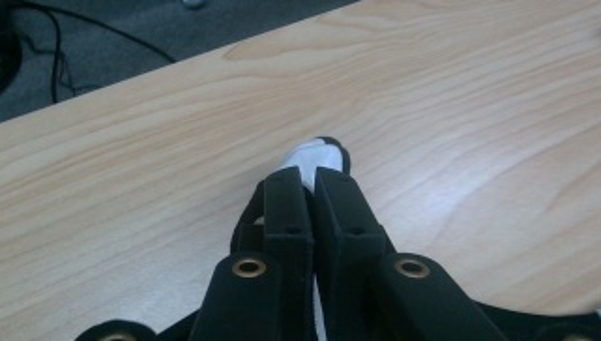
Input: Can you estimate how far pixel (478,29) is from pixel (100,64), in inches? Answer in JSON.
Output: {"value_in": 46.8}
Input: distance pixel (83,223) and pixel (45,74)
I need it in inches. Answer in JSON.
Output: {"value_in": 48.1}
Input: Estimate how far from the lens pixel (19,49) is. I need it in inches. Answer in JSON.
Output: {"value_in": 46.0}
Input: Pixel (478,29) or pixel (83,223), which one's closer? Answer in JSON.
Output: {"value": "pixel (83,223)"}
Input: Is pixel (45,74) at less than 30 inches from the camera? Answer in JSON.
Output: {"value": false}
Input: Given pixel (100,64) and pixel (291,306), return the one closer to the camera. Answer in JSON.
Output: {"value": "pixel (291,306)"}
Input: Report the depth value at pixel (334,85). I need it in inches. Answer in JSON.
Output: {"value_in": 7.9}
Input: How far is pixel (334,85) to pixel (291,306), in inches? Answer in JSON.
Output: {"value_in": 5.6}
